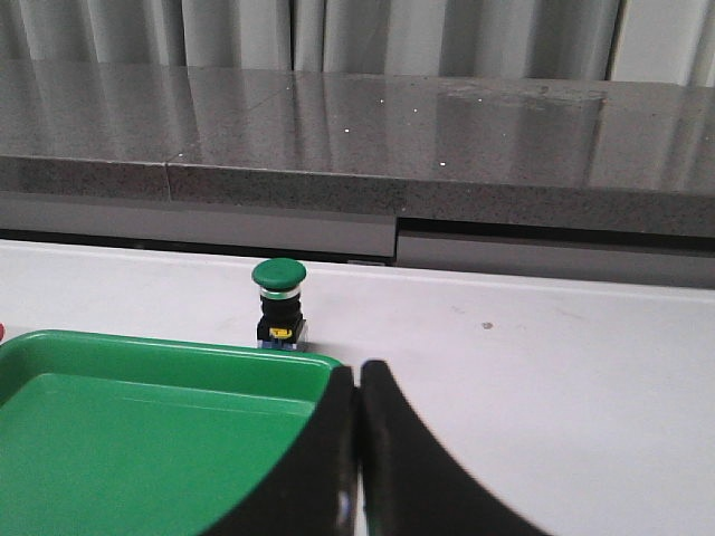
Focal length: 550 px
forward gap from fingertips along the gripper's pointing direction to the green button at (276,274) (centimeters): 25.8
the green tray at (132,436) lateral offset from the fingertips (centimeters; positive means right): -14.4
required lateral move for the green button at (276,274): left
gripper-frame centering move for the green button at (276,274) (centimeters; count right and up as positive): -5.9, -7.7
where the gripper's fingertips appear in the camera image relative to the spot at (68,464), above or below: above
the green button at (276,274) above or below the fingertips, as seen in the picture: above
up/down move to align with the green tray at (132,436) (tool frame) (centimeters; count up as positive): -15.8
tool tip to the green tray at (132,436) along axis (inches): 7.4
